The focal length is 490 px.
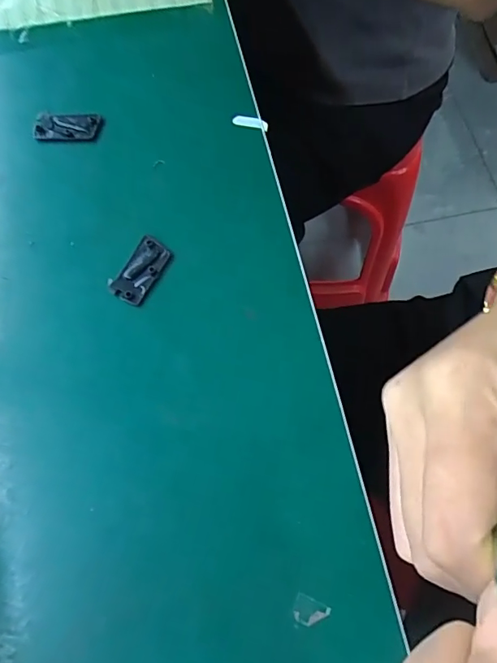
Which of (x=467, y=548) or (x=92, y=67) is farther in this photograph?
(x=92, y=67)

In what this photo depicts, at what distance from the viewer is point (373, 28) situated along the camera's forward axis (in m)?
0.433

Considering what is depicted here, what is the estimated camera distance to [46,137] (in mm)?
260

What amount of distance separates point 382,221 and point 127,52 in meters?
0.547

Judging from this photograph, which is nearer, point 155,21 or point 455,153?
point 155,21

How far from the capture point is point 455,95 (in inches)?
47.78

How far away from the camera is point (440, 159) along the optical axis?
1118 mm

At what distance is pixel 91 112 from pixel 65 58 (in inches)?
1.71

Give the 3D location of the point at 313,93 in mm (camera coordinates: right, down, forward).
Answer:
(65, -236, 483)

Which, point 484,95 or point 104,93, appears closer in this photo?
point 104,93

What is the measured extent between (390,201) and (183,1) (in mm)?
495

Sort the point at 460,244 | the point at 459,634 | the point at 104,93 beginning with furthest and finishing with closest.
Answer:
the point at 460,244, the point at 104,93, the point at 459,634

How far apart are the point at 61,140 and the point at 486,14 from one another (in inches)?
10.29

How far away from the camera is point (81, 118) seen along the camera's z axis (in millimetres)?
263

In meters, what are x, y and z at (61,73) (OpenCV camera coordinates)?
(-0.105, -0.145, 0.274)

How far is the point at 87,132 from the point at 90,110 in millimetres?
16

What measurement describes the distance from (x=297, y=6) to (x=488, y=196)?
87.5 centimetres

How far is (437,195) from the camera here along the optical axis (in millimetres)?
1113

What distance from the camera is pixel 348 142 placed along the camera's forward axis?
1.726 ft

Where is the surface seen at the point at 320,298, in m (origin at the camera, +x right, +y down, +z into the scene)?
(0.135, -0.062, 0.914)

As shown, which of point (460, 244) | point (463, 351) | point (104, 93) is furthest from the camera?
point (460, 244)

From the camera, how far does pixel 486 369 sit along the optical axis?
5.16 inches

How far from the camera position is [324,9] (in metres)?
0.419
